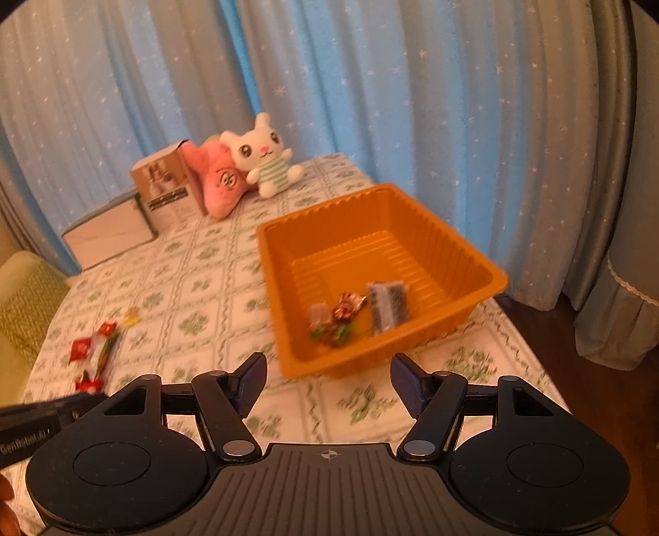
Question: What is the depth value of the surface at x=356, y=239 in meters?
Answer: 0.463 metres.

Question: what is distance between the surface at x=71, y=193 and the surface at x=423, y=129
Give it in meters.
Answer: 1.392 metres.

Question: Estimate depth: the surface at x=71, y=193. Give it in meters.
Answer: 0.939 metres.

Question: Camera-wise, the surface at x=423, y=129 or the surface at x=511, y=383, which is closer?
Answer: The surface at x=511, y=383.

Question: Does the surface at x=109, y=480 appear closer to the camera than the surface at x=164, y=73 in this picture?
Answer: Yes.

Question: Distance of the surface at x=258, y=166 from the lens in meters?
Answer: 0.622 metres.

